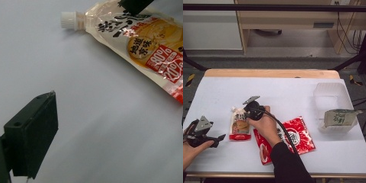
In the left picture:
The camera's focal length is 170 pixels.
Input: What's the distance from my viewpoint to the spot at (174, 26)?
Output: 14.9 centimeters from the camera.
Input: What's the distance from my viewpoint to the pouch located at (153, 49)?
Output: 14.1 centimeters from the camera.
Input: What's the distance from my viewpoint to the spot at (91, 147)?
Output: 12.6 centimeters from the camera.
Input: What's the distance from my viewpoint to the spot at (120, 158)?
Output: 11.9 centimeters from the camera.
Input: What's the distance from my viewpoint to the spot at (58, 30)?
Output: 19.9 centimeters from the camera.
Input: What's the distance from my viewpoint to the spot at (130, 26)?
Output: 16.1 centimeters from the camera.
